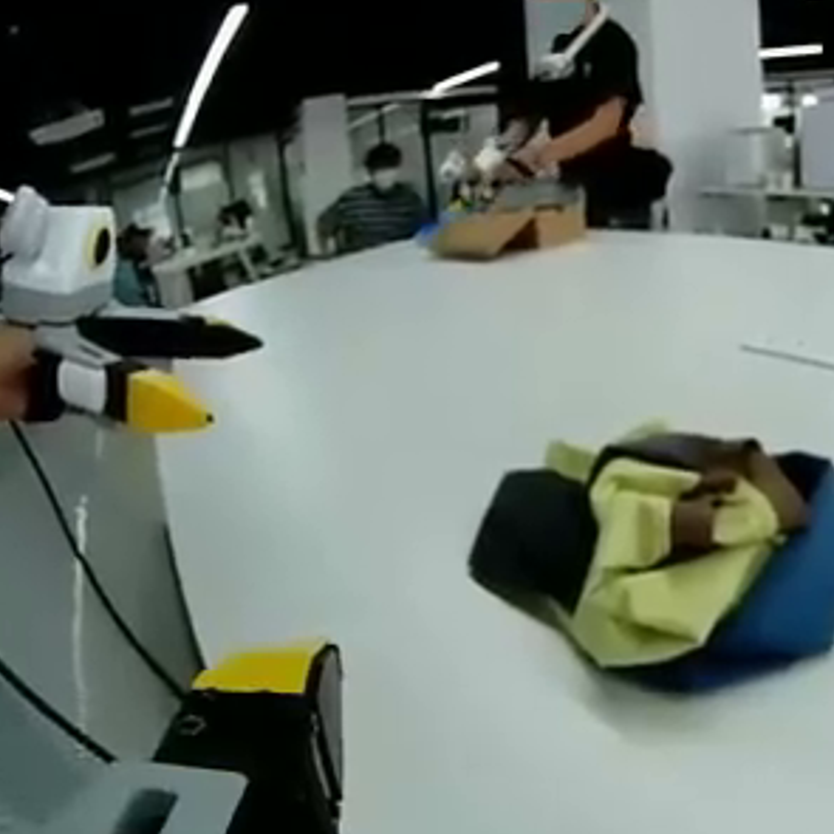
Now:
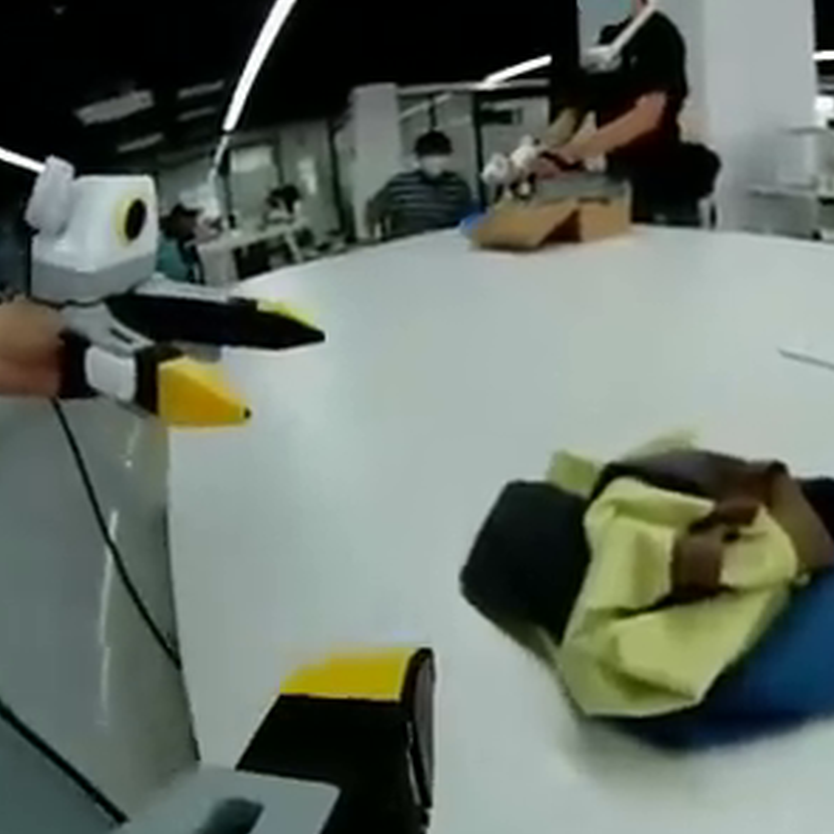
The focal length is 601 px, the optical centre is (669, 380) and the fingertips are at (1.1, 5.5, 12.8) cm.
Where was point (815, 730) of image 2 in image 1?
[803, 670]
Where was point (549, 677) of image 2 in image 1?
[560, 639]
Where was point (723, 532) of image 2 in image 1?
[710, 499]
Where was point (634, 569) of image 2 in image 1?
[639, 534]
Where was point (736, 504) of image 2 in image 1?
[718, 476]
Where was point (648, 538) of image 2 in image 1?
[648, 507]
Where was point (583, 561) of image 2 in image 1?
[592, 531]
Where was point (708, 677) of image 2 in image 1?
[707, 622]
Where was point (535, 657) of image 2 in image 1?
[544, 623]
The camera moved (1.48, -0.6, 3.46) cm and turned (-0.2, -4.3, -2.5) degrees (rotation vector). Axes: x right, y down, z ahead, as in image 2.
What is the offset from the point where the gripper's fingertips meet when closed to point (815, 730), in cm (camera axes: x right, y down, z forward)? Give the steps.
Same point in image 1: (803, 670)
Lens distortion: too large to triangulate
Estimated depth ≈ 20.2 cm
Right of the camera ≈ 5.7 cm
Down from the camera ≈ 13.7 cm
From the fingertips = (right, down, depth) − fingertips = (5.7, 13.7, 20.2) − (1.1, 5.5, 12.8) = (4.6, 8.2, 7.4) cm
Between the fingers? no
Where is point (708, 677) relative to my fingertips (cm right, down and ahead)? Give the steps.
Same point in image 1: (707, 622)
Lens distortion: too large to triangulate
Estimated depth ≈ 19.3 cm
Right of the camera ≈ 1.3 cm
Down from the camera ≈ 10.4 cm
From the fingertips = (right, down, depth) − fingertips = (1.3, 10.4, 19.3) − (1.1, 5.5, 12.8) = (0.2, 4.9, 6.5) cm
Between the fingers? no
